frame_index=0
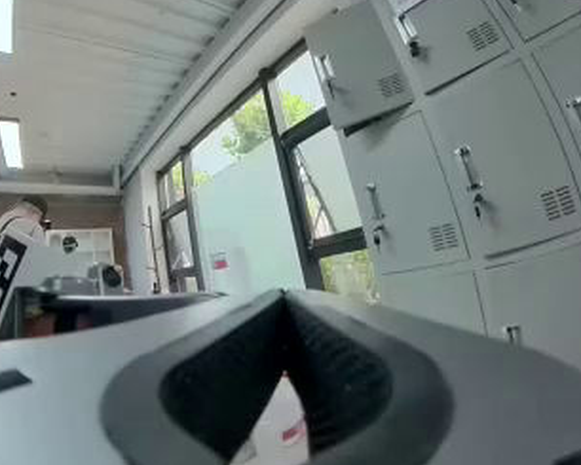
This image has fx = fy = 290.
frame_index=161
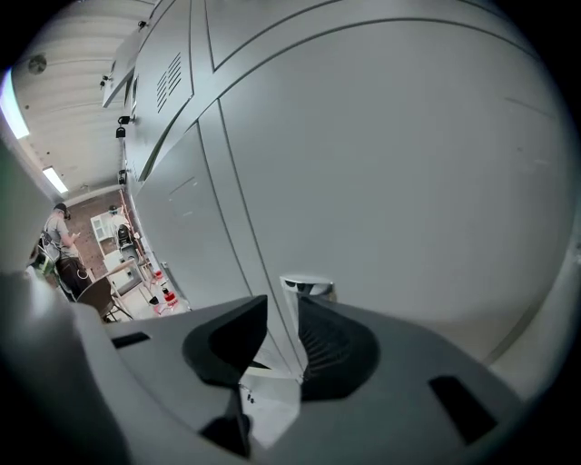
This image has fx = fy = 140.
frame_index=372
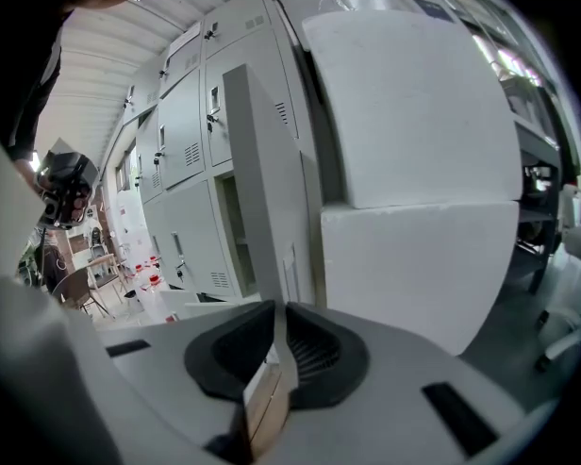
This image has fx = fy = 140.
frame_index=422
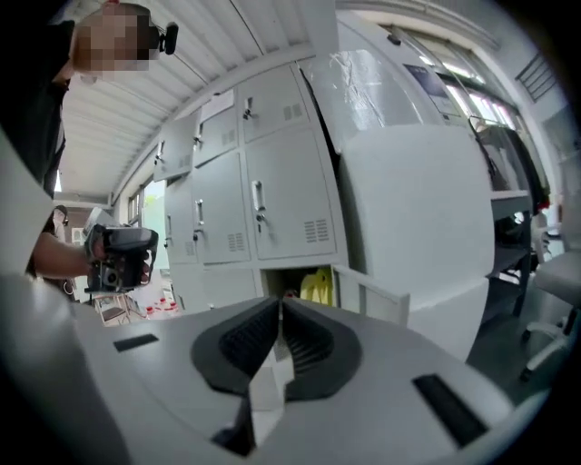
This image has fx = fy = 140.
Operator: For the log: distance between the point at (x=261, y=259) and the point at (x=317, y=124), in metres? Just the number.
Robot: 0.51
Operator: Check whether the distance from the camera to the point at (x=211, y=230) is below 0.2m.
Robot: Nope.
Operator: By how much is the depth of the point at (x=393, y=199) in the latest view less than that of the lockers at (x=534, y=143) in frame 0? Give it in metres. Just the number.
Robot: 0.22
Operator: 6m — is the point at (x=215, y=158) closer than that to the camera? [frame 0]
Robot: Yep.
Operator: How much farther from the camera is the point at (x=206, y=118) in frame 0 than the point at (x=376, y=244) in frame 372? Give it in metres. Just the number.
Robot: 2.56
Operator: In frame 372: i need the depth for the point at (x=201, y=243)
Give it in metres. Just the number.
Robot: 0.45
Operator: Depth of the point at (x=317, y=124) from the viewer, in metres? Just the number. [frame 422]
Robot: 0.40
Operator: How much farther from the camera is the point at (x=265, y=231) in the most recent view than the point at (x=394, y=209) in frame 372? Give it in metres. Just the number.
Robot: 0.24
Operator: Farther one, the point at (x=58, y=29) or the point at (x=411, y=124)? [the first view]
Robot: point at (x=58, y=29)
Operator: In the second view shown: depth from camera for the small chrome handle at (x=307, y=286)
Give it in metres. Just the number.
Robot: 0.12
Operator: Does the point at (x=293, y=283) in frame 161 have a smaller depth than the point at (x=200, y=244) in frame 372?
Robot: Yep.
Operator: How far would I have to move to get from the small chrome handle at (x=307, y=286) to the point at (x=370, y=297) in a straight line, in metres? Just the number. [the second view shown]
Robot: 0.06
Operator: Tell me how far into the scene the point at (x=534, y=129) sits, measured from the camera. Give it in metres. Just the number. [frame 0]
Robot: 0.51
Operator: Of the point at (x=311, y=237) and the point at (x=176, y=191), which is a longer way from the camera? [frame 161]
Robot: point at (x=176, y=191)
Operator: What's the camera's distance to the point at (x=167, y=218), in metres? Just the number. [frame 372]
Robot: 0.46
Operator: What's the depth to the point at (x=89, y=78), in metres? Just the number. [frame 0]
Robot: 2.03
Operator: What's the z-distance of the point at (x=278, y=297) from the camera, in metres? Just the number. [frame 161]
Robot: 0.12
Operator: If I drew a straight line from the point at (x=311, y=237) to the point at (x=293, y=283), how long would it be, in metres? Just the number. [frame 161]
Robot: 0.05
